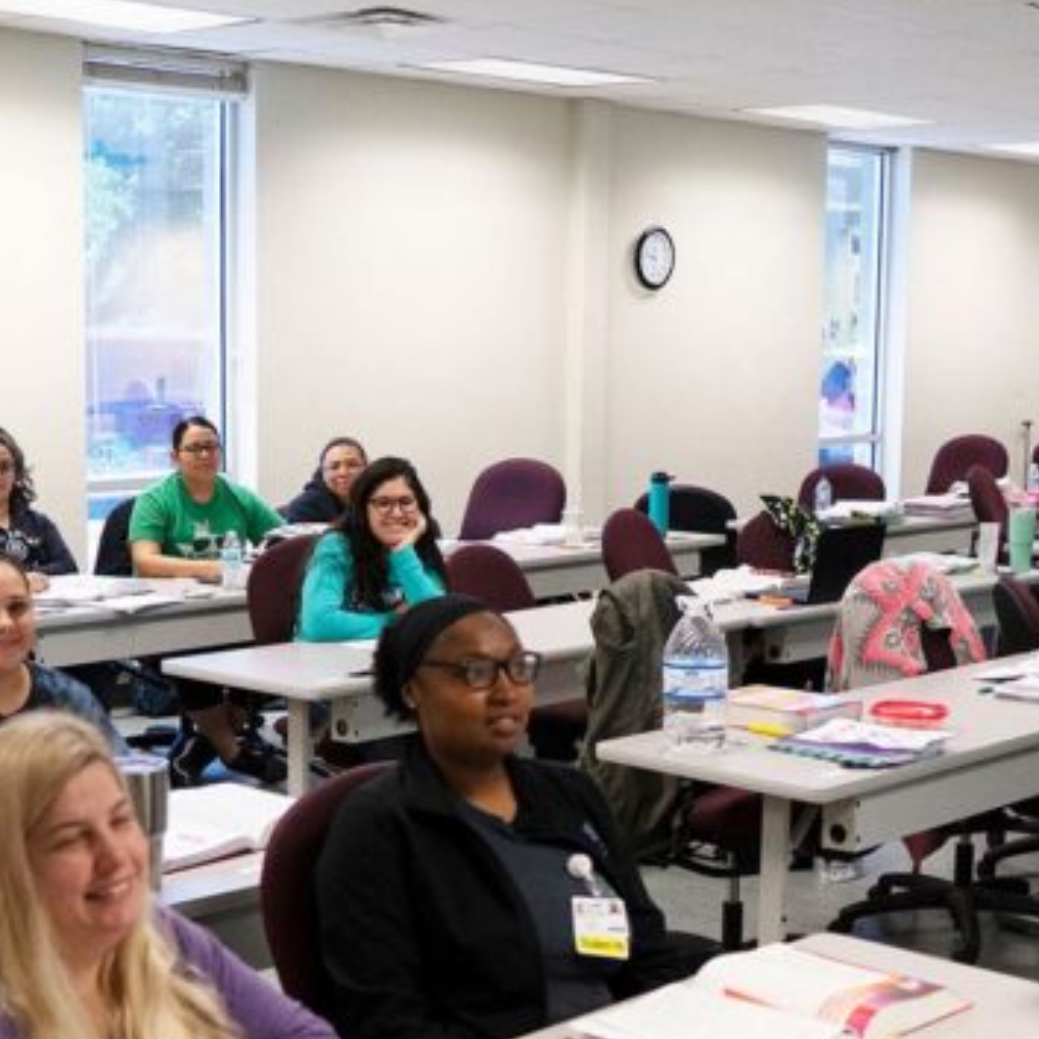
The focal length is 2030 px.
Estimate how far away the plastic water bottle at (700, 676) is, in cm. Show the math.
Opposite edges: (696, 597), (696, 736)
True size ≈ 31.7 cm
Apparent size = 736 − 597 = 139 px
Distance from the camera = focal length × true size / apparent size = 2030 × 31.7 / 139 = 463.0 cm
